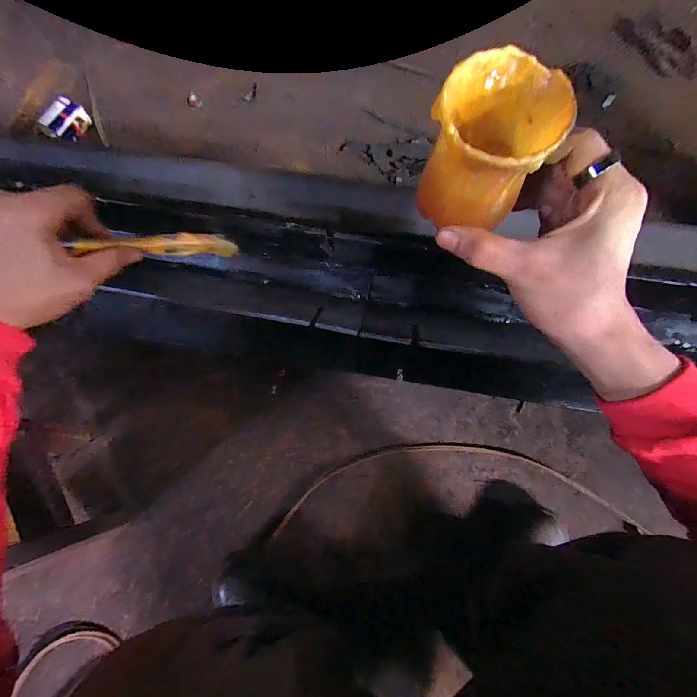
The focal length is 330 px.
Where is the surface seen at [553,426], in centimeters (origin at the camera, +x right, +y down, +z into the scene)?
(36.5, 13.9, 58.0)

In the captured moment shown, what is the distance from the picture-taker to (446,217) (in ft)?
0.64

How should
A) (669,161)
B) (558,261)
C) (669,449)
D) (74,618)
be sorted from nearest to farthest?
(558,261)
(669,449)
(74,618)
(669,161)

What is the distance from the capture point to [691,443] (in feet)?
0.63

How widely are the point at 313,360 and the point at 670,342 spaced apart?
0.47 metres

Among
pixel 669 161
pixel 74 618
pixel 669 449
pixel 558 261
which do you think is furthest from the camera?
pixel 669 161

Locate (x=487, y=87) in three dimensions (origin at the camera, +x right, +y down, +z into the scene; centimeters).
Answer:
(6.9, -12.9, 16.2)

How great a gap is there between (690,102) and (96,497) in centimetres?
166.7

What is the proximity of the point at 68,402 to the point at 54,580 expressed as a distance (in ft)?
0.90

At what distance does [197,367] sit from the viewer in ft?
1.94

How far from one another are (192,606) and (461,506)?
0.46 metres

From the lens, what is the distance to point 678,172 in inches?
26.85

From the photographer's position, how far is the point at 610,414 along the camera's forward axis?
0.23 m

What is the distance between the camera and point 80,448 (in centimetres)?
57.1

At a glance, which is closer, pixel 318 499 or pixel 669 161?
pixel 318 499

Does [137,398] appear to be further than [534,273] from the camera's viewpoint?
Yes

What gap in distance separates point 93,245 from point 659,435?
42.0 centimetres

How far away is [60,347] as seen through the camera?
0.56 m

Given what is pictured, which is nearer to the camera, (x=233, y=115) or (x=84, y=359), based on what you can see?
(x=84, y=359)

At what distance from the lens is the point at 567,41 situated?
767 millimetres

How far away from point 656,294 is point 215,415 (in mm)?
637

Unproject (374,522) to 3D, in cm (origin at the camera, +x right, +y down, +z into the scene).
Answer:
(4.3, 29.5, 55.2)

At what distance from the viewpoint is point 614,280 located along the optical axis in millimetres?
182
